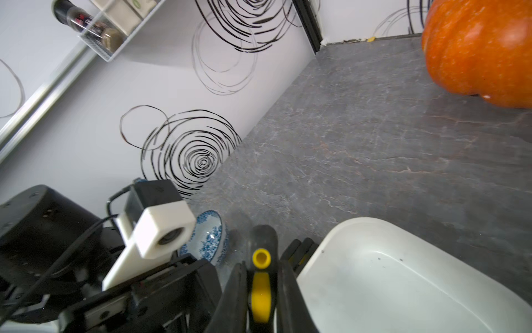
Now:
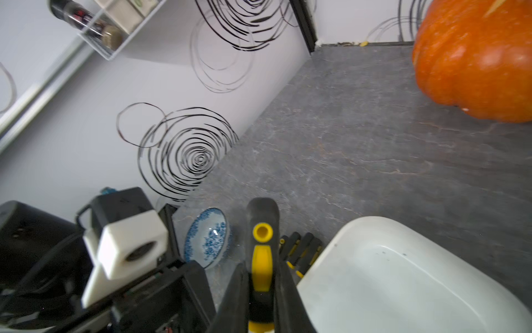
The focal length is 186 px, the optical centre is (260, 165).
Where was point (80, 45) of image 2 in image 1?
[84, 49]
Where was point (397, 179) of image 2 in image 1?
[408, 178]
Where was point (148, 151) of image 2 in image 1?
[151, 154]
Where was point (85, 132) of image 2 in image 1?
[89, 135]
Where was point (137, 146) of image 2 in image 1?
[140, 148]
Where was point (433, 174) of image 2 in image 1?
[450, 172]
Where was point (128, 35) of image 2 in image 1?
[127, 36]
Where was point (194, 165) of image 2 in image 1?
[196, 168]
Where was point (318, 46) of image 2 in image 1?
[323, 45]
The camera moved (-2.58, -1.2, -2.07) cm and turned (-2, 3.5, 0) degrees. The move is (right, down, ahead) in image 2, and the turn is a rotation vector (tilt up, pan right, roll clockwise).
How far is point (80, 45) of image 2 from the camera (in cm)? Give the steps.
In image 1: (84, 49)
Lens distortion: small, but non-square pixels can throw off triangulation
Depth by eye ≈ 37.7 cm
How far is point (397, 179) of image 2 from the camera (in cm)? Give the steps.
In image 1: (408, 178)
Lens distortion: small
Corrected for the turn = (408, 178) rotated by (2, -3.5, 0) degrees = (390, 171)
Parallax in y = 171 - 179 = -8 px, too small to triangulate
Depth by eye ≈ 29.2 cm
